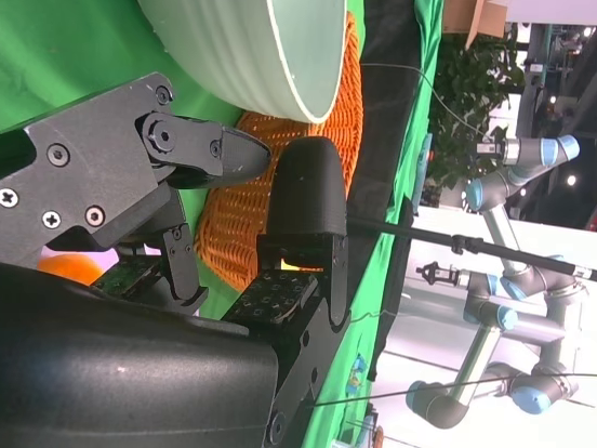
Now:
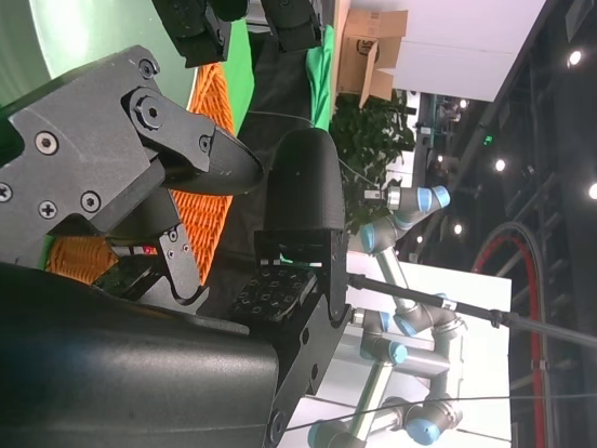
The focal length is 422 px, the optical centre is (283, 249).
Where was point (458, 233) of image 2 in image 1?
[571, 184]
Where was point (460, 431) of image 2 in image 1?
[573, 402]
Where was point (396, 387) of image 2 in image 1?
[502, 353]
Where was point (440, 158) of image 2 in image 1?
[553, 99]
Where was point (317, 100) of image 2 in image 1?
[427, 44]
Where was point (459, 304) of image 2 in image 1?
[592, 271]
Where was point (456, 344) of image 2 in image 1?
[574, 311]
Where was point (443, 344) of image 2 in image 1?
[558, 310]
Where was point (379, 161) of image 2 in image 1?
[481, 107]
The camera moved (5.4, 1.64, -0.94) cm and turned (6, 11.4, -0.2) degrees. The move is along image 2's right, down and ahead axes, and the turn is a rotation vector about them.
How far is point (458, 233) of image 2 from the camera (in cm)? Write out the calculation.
Match in image 1: (571, 184)
Lens distortion: small
With the camera's turn undone = (571, 184) rotated by (-6, -11.4, 0.2) degrees = (459, 234)
Shift in x = 459 - 458 = 1 px, too small to triangulate
Depth by eye ≈ 566.6 cm
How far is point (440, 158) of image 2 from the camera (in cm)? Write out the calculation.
Match in image 1: (553, 99)
Lens distortion: small
With the camera's turn undone = (553, 99) rotated by (-6, -11.4, 0.2) degrees = (441, 160)
Shift in y = 160 - 158 = 2 px, too small to triangulate
Depth by eye ≈ 573.9 cm
